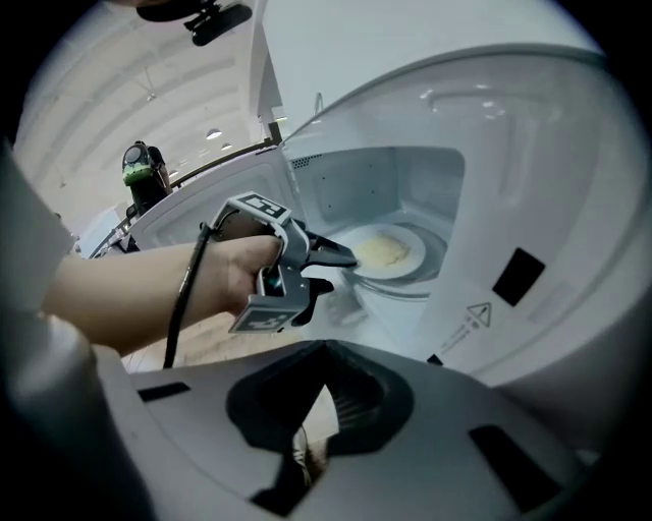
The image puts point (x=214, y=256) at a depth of 12.2 centimeters.
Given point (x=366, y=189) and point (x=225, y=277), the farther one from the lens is point (x=366, y=189).
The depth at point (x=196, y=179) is 20.3 centimeters.
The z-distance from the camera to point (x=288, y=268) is 15.0 centimeters.
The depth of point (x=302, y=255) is 15.7 centimeters.
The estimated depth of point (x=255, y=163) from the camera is 23.0 centimeters.
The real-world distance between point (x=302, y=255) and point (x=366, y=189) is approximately 28.3 centimeters.
